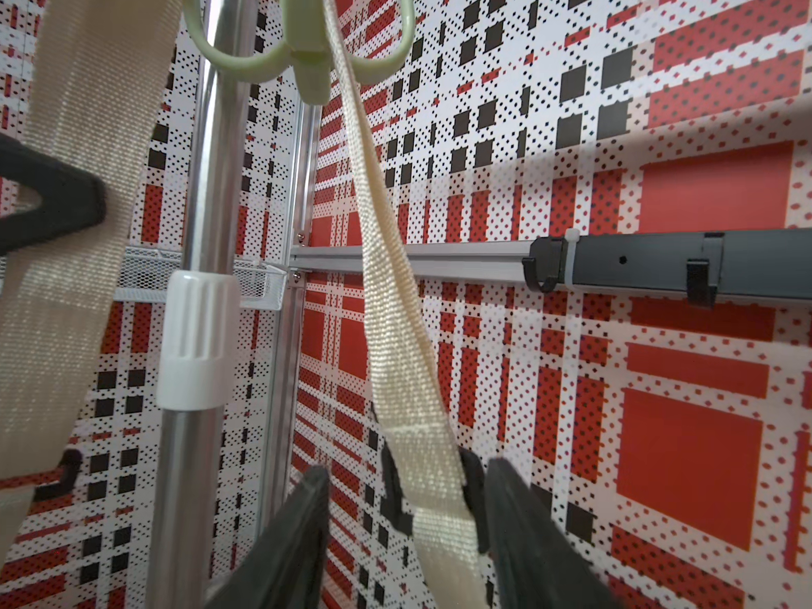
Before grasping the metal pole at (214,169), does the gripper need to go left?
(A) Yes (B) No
(A)
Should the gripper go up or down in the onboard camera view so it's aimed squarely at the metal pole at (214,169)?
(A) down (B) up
(B)
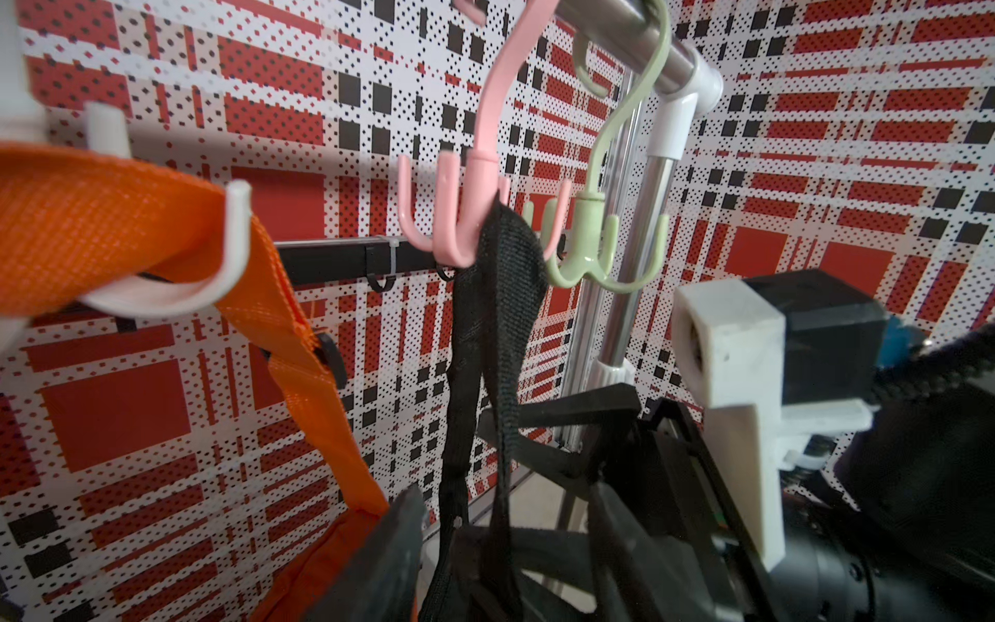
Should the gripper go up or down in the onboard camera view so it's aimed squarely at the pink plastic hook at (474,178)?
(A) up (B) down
(A)
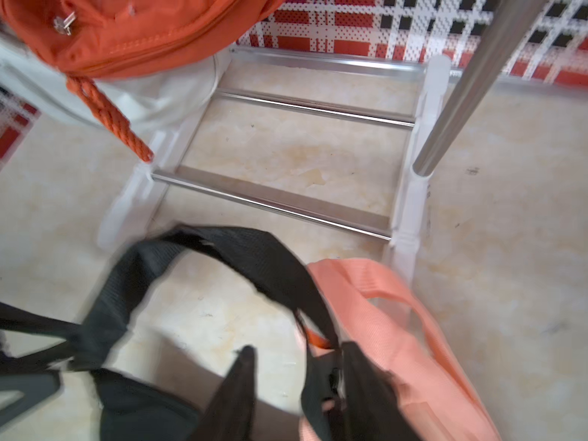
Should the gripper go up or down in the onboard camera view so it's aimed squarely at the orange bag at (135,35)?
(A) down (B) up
(B)
